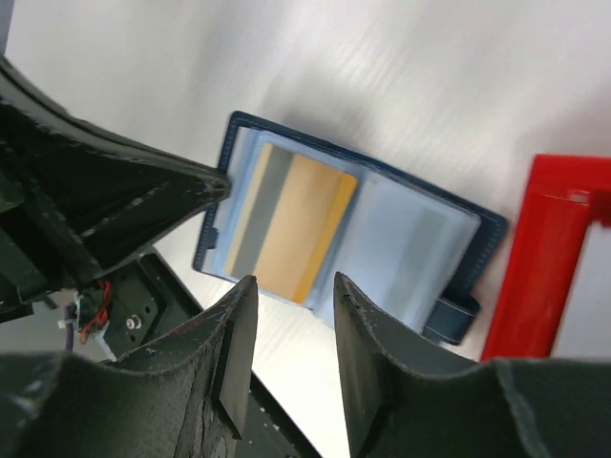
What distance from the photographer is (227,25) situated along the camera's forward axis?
248 millimetres

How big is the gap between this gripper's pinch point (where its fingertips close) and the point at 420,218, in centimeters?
7.5

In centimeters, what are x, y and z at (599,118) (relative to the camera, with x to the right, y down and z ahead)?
(12.2, -4.7, 15.4)

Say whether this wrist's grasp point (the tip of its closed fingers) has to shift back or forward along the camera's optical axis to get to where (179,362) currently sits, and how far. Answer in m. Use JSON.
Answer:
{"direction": "back", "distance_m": 0.081}

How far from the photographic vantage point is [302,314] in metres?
0.249

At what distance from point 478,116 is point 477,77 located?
0.71 inches

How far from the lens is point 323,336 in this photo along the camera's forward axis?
0.243 metres

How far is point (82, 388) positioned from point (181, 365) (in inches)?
1.26

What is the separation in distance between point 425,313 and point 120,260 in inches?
6.10

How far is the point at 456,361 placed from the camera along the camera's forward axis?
2.75 inches

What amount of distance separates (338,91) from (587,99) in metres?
0.118

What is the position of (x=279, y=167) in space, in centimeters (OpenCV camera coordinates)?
(-1.4, -3.5, 20.2)

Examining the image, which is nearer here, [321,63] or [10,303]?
[10,303]

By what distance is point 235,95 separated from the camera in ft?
0.827

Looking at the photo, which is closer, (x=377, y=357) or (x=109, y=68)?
(x=377, y=357)

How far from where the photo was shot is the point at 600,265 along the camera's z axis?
0.160 metres

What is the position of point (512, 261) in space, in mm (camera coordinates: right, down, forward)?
(83, 12, 150)

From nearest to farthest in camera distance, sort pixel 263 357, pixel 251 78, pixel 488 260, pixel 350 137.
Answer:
pixel 488 260 → pixel 350 137 → pixel 251 78 → pixel 263 357

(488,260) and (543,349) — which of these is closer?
(543,349)

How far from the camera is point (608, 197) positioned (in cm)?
12.1

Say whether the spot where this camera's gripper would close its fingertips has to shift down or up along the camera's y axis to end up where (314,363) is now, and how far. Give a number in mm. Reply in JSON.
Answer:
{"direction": "down", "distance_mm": 67}

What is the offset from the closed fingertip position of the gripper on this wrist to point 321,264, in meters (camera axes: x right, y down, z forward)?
(0.013, -0.001, 0.067)

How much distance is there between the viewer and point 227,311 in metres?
0.101

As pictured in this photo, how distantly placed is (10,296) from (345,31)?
0.684ft

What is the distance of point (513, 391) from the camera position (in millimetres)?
32

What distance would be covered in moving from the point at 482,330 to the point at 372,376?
14.5cm

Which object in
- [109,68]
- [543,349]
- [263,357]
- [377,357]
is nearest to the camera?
[377,357]
